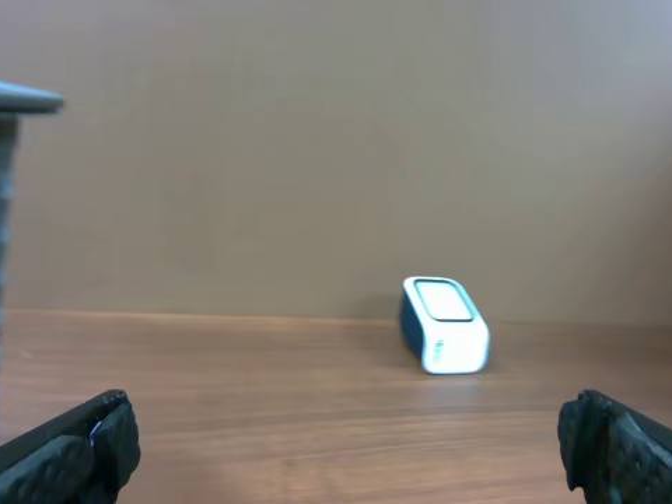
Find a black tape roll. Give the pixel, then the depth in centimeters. I'd need a view that shows the black tape roll, and this one doesn't.
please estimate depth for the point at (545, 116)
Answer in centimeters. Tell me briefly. The depth is 65.0 cm.
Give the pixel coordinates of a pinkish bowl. I don't see any pinkish bowl in this image.
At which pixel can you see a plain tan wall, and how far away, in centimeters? (328, 140), 59.8 cm
